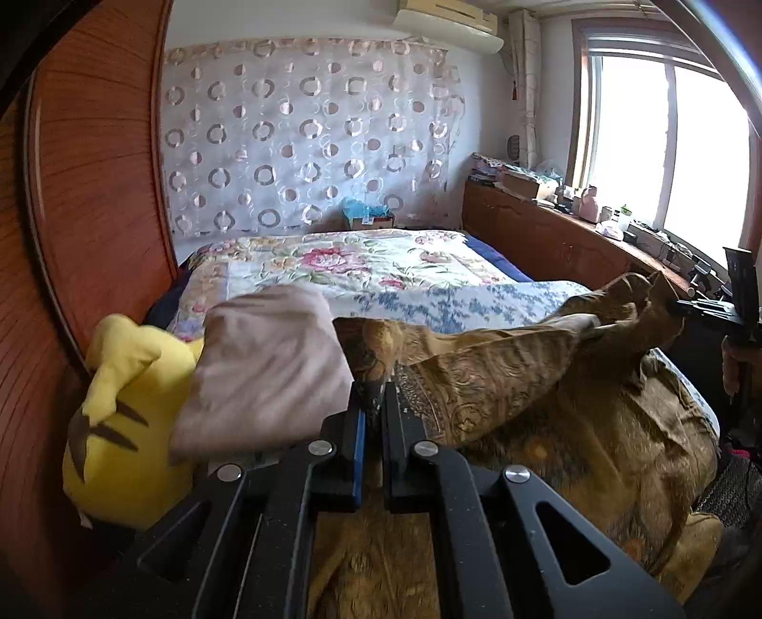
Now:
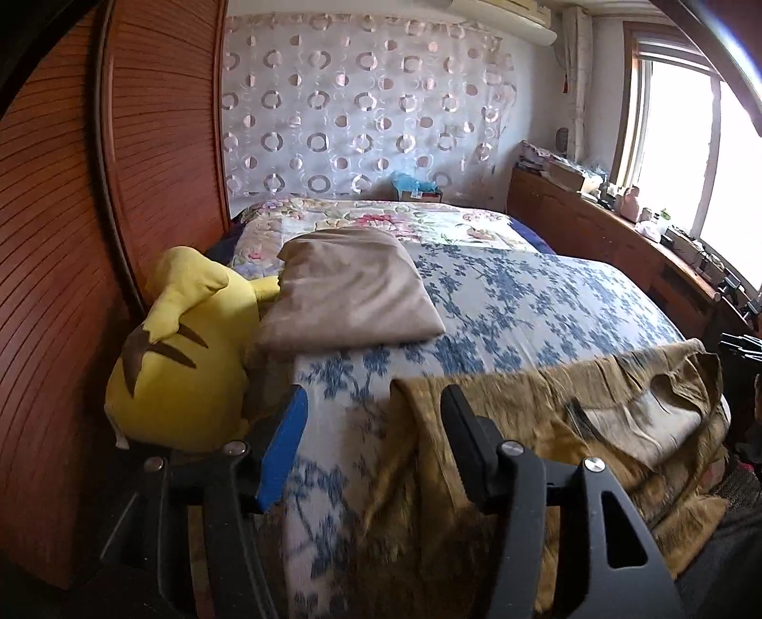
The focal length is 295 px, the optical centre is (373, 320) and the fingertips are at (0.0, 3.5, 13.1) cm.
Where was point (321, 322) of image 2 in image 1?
[228, 426]
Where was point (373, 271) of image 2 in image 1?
[287, 351]
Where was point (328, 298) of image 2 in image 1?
[237, 393]
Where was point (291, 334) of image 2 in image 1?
[198, 442]
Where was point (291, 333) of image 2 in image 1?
[198, 442]
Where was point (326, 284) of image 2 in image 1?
[237, 373]
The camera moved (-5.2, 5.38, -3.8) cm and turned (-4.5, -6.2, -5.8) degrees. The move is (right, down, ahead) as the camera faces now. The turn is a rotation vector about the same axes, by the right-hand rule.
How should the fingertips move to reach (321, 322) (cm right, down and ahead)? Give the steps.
Match in image 1: (228, 426)
Lens distortion: too large to triangulate
Depth by eye ≈ 25.7 cm
Right of the camera = (x - centre x) * depth / focal length = (321 - 373) * 25.7 / 295 = -4.5 cm
Down from the camera = (y - centre y) * depth / focal length = (322 - 320) * 25.7 / 295 = 0.2 cm
From the fingertips = (right, down, depth) - fingertips = (-4.5, 0.2, 25.7) - (0.0, 3.5, 13.1) = (-4.5, -3.3, 12.6) cm
Between the fingers? no
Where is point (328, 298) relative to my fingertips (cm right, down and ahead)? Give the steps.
Match in image 1: (237, 393)
Lens distortion: too large to triangulate
Depth by eye ≈ 28.0 cm
Right of the camera = (x - centre x) * depth / focal length = (328 - 373) * 28.0 / 295 = -4.3 cm
Down from the camera = (y - centre y) * depth / focal length = (298 - 320) * 28.0 / 295 = -2.1 cm
From the fingertips = (right, down, depth) - fingertips = (-4.3, -2.1, 28.0) - (0.0, 3.5, 13.1) = (-4.3, -5.6, 14.9) cm
Between the fingers? no
